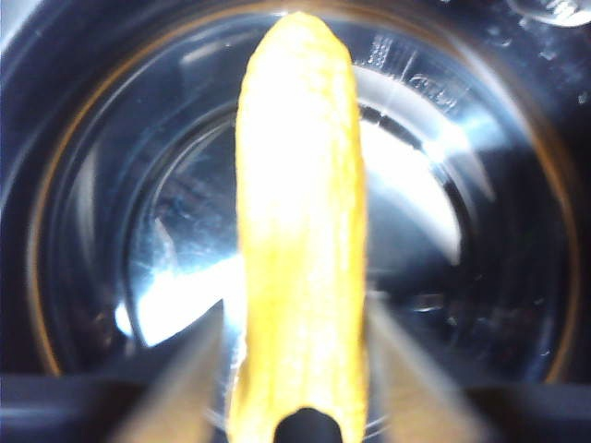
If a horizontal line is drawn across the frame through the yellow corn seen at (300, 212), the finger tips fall below it.
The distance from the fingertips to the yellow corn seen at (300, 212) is 4.0 cm.
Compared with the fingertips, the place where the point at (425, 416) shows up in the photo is lower.
